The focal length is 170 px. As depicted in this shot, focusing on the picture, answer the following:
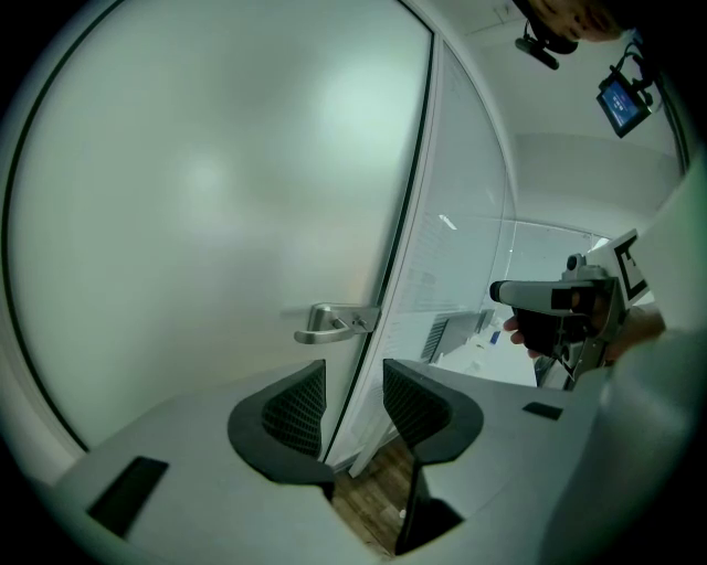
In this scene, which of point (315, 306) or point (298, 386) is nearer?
point (298, 386)

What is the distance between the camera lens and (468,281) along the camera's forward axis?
805 millimetres

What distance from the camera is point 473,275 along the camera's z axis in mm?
829

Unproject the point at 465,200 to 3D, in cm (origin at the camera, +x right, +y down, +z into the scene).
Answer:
(46.9, -34.5, 58.7)

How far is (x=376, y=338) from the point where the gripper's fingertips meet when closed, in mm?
346

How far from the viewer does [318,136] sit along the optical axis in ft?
0.77

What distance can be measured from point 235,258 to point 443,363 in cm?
93.1

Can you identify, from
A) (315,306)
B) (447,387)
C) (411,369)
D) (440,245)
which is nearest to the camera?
(447,387)

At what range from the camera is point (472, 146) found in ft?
1.82

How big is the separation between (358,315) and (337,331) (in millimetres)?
86

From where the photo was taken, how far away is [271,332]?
0.29m

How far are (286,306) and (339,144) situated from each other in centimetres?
32.2

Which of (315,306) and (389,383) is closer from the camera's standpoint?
(389,383)

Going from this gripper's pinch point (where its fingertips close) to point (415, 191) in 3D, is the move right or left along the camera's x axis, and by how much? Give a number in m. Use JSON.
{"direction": "right", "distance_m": 0.147}

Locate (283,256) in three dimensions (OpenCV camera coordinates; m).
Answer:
(-0.120, -0.043, 0.269)

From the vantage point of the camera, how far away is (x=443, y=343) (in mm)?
731

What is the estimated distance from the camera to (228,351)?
9.92 inches

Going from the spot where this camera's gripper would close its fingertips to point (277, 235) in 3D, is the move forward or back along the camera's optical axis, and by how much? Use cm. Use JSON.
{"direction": "forward", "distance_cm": 14.4}

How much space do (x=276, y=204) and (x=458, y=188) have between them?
65.4cm

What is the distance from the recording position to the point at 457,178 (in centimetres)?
51.7

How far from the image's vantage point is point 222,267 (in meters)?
0.22

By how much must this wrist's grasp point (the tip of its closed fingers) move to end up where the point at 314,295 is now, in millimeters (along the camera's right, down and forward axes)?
(-87, -27, 214)

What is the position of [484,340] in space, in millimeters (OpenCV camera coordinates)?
(1083, 490, 1143)

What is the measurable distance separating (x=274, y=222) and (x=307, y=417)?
0.855ft

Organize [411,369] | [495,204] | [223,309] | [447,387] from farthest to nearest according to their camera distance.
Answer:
[495,204], [223,309], [411,369], [447,387]

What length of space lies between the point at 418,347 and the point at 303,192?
0.66 metres

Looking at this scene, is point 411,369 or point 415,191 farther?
point 415,191
